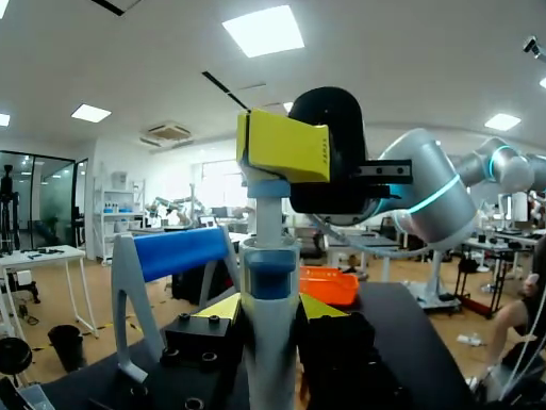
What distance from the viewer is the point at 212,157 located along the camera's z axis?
5794mm

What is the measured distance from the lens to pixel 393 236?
4.434 m

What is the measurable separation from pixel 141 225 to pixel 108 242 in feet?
3.174

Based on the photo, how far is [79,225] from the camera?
408.3 cm

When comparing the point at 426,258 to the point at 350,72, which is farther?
the point at 426,258

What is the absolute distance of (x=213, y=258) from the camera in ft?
1.475

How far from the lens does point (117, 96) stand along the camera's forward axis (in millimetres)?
2330

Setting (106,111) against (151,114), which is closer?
(106,111)

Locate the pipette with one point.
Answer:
(268, 307)

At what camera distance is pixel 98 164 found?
3655mm

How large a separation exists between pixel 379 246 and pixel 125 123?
4293 millimetres

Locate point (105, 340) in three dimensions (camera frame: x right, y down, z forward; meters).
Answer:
(-1.357, 1.092, 1.209)

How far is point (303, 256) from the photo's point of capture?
9.293 ft

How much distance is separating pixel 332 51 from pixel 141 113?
9.741ft

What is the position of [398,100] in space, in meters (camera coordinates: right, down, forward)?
(1.836, -1.534, 2.684)

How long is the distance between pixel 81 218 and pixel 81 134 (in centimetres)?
221.3

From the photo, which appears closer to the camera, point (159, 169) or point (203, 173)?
point (159, 169)

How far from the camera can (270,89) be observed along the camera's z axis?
2.734 metres
